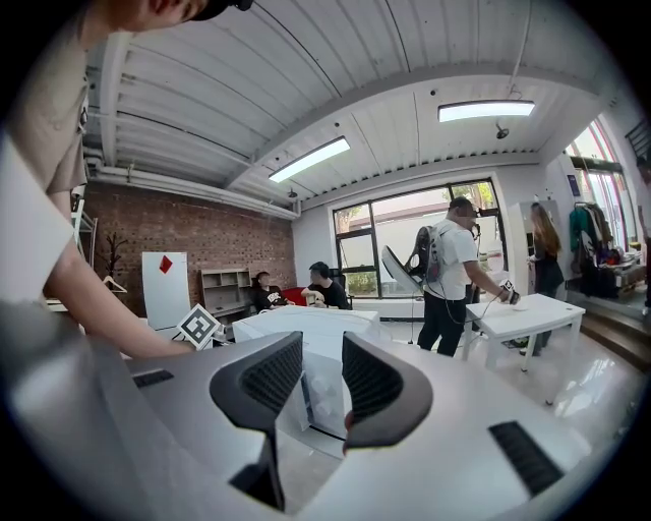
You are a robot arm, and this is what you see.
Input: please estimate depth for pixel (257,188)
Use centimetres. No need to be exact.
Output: Estimated at 291 cm.
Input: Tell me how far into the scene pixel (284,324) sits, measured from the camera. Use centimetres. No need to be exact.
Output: About 48 cm.
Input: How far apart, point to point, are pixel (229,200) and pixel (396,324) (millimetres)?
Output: Just about 3946 mm.
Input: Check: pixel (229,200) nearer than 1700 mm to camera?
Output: no
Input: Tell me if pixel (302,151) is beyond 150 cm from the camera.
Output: yes
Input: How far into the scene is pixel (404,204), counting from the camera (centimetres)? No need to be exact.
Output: 300 cm, roughly.
